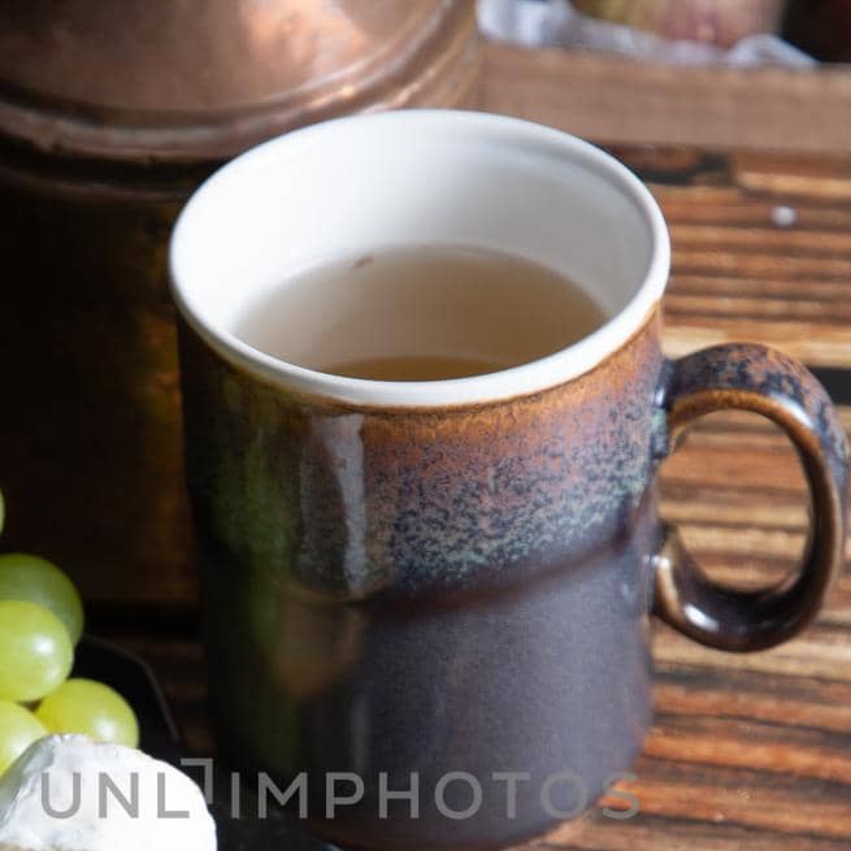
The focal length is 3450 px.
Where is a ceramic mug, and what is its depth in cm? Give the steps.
Position in the image: (459, 493)
Endpoints: (428, 112), (483, 847)
Size in the image = √((483 - 428)² + (847 - 112)²) = 737 px
Real size ≈ 12.2 cm
Depth = focal length × real size / size in the image = 3450 × 12.2 / 737 = 57.1 cm
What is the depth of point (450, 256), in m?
0.599
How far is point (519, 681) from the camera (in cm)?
56.8
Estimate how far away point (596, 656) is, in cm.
57.8
